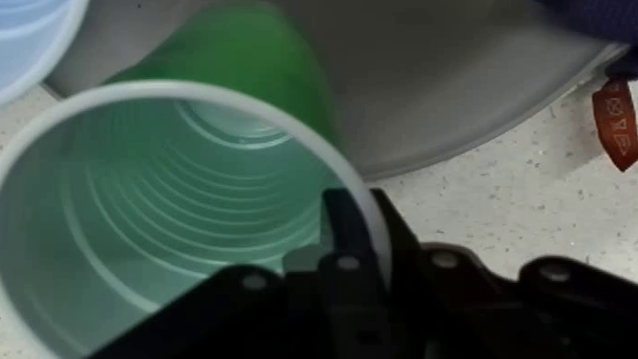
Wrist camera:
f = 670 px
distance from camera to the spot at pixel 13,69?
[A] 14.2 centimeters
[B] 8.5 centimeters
A
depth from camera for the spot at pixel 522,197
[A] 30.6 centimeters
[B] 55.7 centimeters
A
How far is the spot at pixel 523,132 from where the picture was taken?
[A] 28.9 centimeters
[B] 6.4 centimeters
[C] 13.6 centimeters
A
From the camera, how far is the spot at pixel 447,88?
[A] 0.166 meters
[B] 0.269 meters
B
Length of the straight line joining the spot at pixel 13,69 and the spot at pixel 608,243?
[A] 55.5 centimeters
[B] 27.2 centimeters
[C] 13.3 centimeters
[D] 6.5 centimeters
B
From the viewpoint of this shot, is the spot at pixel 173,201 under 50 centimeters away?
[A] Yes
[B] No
A
